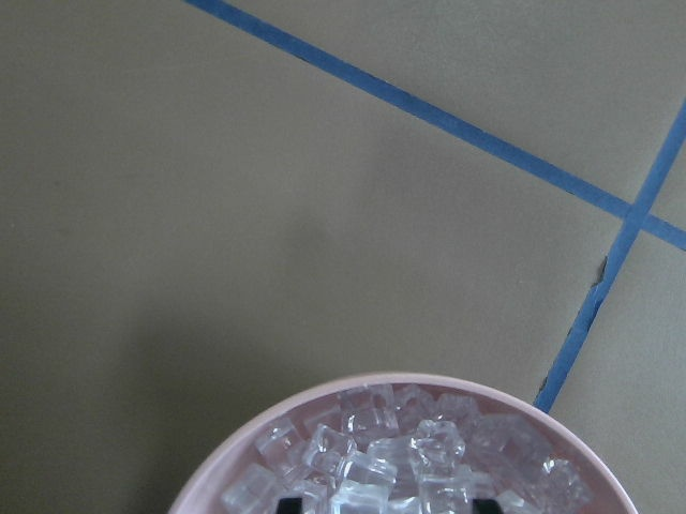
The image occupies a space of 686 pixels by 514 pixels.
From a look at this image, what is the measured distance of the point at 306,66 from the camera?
0.945ft

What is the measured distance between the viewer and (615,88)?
0.288m

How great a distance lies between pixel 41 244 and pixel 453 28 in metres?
0.270

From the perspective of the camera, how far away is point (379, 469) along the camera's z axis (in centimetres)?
21.7

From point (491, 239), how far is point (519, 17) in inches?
5.14

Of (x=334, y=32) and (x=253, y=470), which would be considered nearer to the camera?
(x=253, y=470)

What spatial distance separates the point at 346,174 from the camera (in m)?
0.288

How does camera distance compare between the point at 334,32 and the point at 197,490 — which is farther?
the point at 334,32

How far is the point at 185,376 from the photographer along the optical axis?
0.286 metres

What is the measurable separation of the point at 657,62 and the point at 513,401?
9.04 inches

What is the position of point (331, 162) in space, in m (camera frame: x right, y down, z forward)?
(-0.007, -0.054, 0.288)

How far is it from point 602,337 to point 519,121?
5.31 inches

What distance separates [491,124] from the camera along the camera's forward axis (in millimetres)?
288

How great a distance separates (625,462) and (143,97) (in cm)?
35.1

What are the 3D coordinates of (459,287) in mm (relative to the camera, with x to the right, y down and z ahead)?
(67, 19, 287)

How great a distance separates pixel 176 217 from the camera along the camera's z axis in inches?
11.30

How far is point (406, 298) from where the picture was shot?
287mm

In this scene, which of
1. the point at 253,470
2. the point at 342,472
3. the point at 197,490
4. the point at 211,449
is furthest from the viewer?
the point at 211,449

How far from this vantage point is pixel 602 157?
0.945 feet

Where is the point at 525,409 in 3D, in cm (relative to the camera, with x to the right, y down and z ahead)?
(6.9, 5.8, 18.7)

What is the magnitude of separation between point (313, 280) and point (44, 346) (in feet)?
0.525

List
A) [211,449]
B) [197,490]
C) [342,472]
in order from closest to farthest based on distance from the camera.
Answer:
[197,490], [342,472], [211,449]
